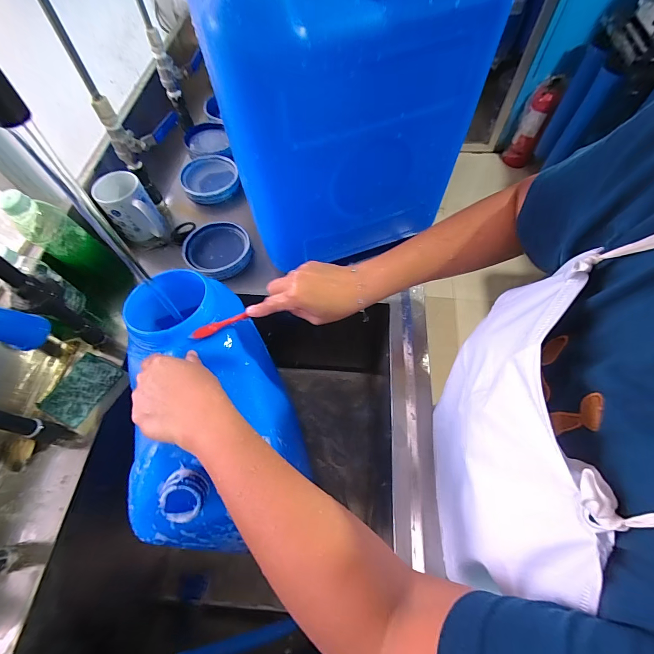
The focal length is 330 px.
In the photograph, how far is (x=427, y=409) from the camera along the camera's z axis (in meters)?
0.482

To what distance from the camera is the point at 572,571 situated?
17.3cm

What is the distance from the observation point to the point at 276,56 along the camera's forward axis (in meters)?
0.293

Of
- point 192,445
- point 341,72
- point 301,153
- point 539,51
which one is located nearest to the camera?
point 192,445

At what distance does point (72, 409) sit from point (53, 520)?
0.457ft

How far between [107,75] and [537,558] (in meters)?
1.076

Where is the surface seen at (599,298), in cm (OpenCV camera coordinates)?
(17.0, -1.8, 20.5)

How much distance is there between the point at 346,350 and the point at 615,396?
2.323ft

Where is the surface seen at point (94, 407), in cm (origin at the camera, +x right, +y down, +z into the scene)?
(-33.0, 11.5, 46.5)

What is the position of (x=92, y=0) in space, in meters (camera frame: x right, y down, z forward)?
(-0.531, -0.738, 0.742)

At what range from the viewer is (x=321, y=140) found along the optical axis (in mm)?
373

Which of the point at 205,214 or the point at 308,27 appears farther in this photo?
the point at 205,214

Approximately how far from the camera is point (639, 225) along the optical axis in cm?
19.7

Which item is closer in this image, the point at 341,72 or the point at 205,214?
the point at 341,72

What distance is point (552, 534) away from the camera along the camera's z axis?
18.6cm

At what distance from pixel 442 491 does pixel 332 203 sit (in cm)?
39.8

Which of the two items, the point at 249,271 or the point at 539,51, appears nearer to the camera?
the point at 249,271

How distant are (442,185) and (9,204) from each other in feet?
1.952

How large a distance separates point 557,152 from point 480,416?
188.1 centimetres

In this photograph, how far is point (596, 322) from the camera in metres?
0.204

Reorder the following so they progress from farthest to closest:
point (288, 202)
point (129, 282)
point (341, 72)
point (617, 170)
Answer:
point (129, 282) > point (288, 202) > point (341, 72) > point (617, 170)

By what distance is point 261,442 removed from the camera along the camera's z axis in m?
0.282

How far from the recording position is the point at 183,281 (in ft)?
1.545
